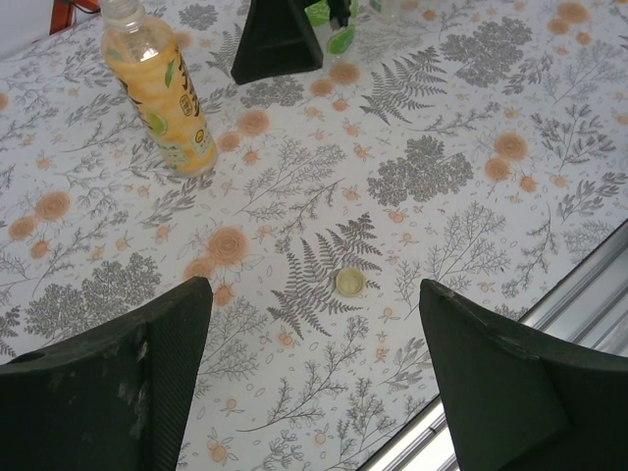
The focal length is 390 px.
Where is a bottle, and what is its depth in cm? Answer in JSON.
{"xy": [140, 51], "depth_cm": 30.9}
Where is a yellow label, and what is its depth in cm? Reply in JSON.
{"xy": [158, 85], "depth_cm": 33.3}
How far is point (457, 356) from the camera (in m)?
0.111
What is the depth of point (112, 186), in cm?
46.4
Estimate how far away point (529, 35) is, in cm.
55.3
